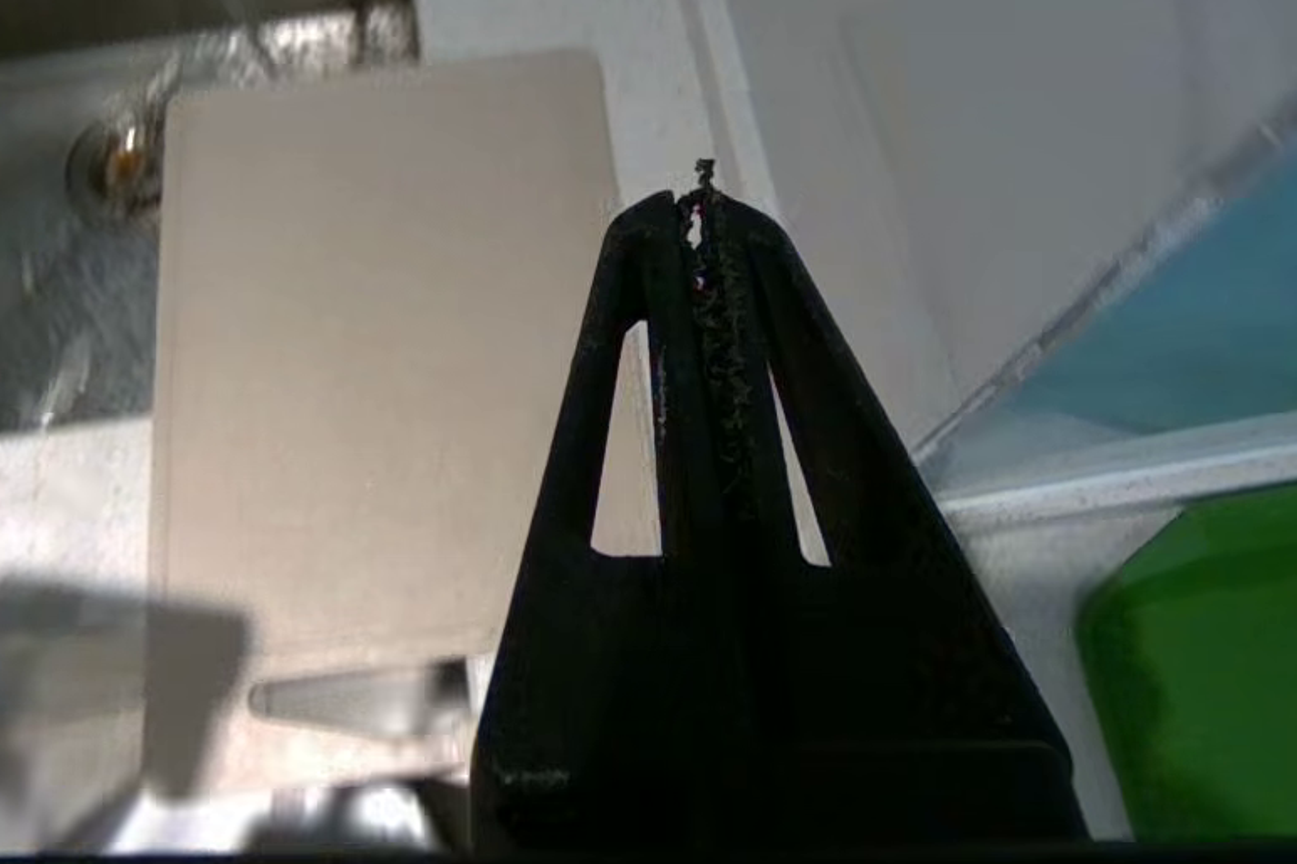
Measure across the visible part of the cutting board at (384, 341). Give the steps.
Physical size ≈ 37.2 cm
Edge pixels: (378, 773), (389, 70)
Size in the image = √((389 - 378)² + (773 - 70)²) = 703 px
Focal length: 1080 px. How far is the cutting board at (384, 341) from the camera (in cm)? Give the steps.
Depth = focal length · physical size / size in the image = 1080 · 37.2 / 703 = 57.1 cm
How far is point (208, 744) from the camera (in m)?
0.487
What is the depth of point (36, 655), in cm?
51.4
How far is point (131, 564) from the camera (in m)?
0.537
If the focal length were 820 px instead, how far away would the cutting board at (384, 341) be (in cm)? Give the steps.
Depth = focal length · physical size / size in the image = 820 · 37.2 / 703 = 43.4 cm
